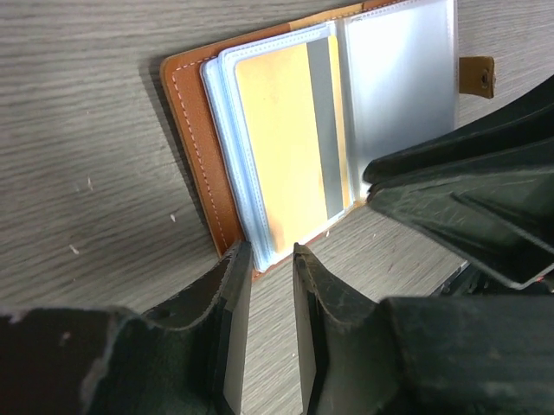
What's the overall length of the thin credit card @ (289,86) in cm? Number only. 8.6
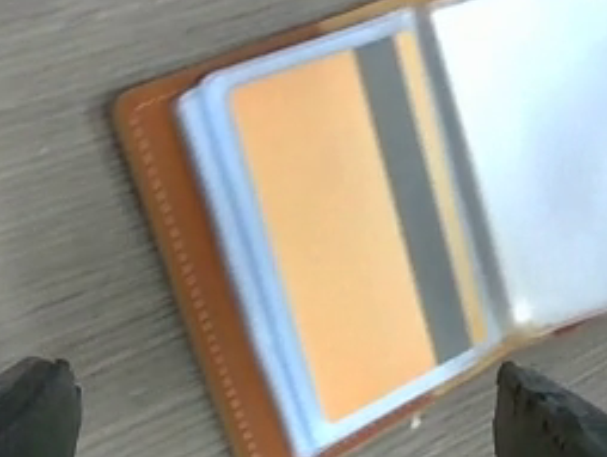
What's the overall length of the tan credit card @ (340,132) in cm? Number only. 8.4
